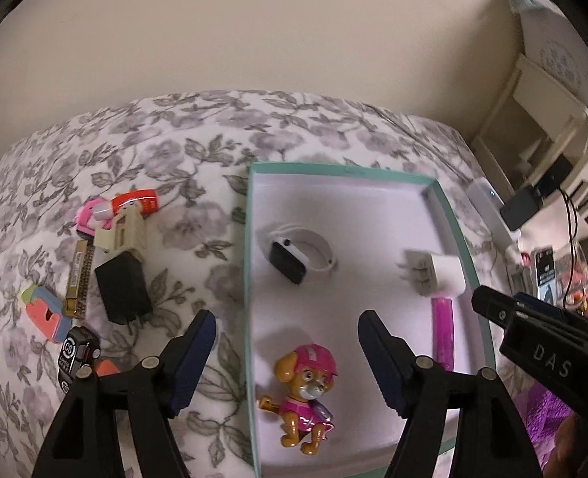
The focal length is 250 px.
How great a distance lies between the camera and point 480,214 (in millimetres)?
300

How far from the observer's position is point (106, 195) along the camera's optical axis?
9.41 inches

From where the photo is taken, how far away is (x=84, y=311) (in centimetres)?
16.5

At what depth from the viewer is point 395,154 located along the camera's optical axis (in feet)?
1.090

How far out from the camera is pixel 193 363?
7.7cm

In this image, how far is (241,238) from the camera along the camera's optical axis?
231 mm

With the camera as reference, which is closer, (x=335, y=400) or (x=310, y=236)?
(x=335, y=400)

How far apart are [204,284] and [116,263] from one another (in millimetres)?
84

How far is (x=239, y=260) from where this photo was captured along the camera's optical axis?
0.219m

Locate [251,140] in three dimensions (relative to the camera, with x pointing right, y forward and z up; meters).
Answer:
(-0.056, 0.305, 0.132)

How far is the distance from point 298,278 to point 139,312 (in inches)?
5.55

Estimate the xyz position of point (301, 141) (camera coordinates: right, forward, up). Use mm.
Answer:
(11, 315, 132)

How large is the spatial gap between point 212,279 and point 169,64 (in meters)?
0.427

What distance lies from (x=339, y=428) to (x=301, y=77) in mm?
512

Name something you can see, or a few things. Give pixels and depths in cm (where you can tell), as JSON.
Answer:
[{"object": "smartwatch", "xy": [294, 254], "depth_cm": 18.8}, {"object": "teal-edged box", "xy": [455, 224], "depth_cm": 24.1}, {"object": "beige plug", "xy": [121, 232], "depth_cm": 19.3}, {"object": "black adapter", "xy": [123, 285], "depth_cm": 16.4}, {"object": "small black car", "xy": [78, 353]}, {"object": "gold strip", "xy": [78, 279], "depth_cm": 16.5}]

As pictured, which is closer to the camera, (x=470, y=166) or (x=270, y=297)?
(x=270, y=297)

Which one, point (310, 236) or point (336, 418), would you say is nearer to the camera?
point (336, 418)

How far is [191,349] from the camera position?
0.078 m
